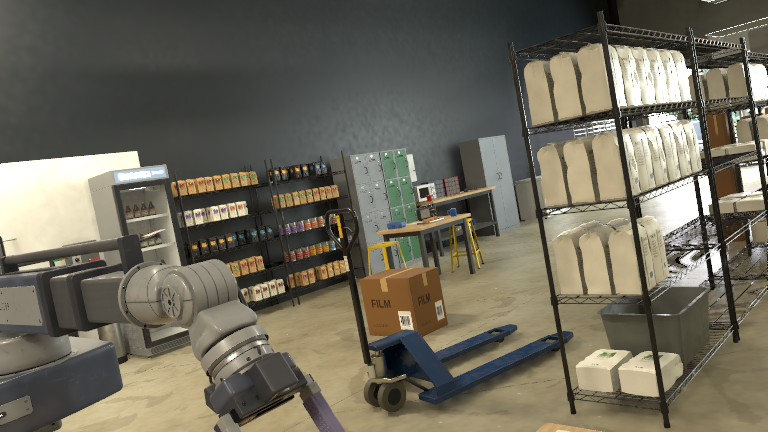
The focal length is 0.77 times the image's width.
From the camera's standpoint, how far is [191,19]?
747.4 centimetres

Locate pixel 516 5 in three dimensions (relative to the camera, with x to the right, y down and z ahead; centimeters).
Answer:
(292.5, -464.7, 1321.9)

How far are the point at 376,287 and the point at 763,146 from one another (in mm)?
3357

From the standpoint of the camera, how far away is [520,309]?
5.335 meters

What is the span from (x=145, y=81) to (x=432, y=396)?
17.574 feet

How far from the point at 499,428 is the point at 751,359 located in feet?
4.927

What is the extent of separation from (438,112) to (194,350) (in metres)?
10.526

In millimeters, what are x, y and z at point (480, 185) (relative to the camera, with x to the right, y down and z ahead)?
(1779, -562, 11036)

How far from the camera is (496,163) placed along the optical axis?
442.91 inches

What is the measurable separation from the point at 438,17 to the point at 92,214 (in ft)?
23.869

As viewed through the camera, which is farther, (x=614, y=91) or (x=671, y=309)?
(x=671, y=309)

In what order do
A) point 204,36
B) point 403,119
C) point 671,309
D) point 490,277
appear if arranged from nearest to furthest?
point 671,309 < point 490,277 < point 204,36 < point 403,119

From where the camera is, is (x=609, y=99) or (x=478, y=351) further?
(x=478, y=351)

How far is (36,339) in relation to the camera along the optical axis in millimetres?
947

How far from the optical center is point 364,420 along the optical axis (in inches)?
136.87

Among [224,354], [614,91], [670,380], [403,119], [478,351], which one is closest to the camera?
[224,354]

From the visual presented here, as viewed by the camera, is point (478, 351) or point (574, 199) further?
point (478, 351)

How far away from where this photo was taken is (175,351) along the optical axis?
6.249 m

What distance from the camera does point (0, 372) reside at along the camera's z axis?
92.7cm

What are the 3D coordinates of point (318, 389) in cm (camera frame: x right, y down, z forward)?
(-6.7, 17.7, 61.1)

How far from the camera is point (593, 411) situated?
3040mm

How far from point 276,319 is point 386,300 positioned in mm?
2218

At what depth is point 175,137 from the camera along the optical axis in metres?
7.174
